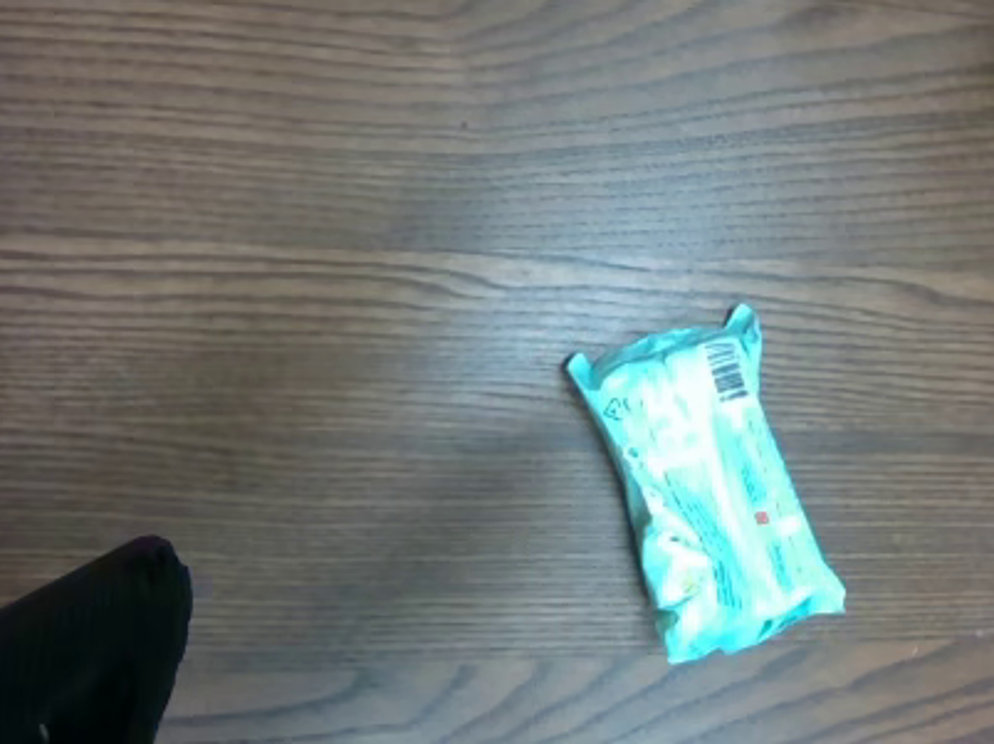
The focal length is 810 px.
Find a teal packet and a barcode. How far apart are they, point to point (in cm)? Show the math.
Teal packet: at (738, 572), depth ≈ 30.9 cm
Barcode: at (720, 349), depth ≈ 32.0 cm
Gap in the image plane ≈ 8.5 cm
Depth gap = 32.0 - 30.9 = 1.1 cm
Distance = √(gap in the image plane² + depth gap²) = √(8.5² + 1.1²) = 8.6 cm
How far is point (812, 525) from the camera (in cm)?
34.6
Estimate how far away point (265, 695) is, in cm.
30.1
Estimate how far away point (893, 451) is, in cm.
35.5
